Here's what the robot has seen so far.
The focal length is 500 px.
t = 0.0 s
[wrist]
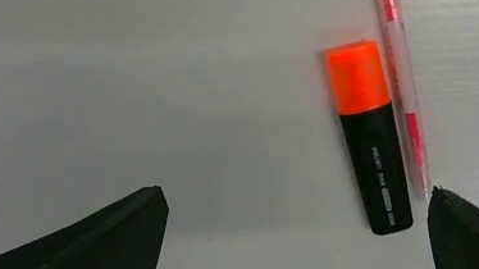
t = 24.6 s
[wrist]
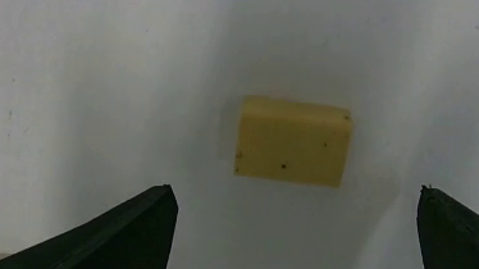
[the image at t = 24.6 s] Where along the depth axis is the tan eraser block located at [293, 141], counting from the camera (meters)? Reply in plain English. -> I'd say 0.144 metres.
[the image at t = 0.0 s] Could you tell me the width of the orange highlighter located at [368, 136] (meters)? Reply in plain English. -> I'd say 0.026 metres.
